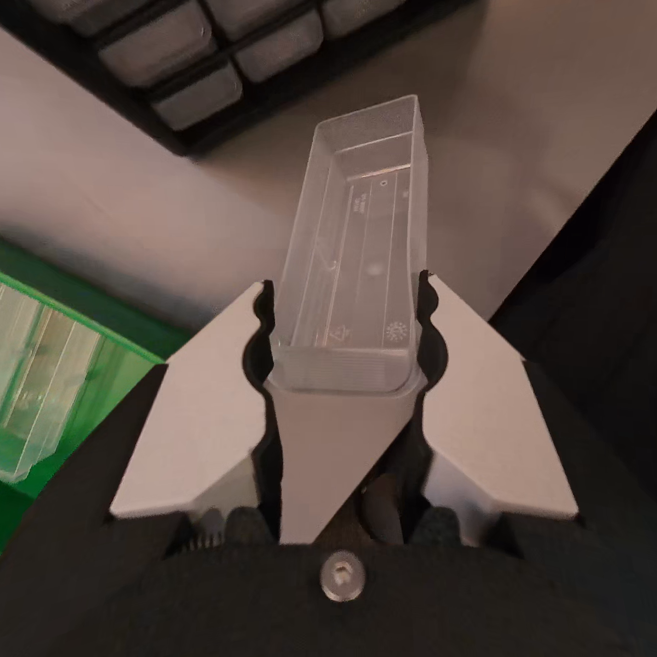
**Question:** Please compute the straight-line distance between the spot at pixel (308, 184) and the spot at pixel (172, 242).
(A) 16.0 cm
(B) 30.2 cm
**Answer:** A

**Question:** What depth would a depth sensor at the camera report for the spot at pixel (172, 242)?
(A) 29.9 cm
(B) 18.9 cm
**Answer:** A

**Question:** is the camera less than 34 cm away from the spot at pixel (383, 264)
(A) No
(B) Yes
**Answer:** B

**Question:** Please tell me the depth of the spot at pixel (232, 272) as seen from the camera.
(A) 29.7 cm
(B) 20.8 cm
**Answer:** A

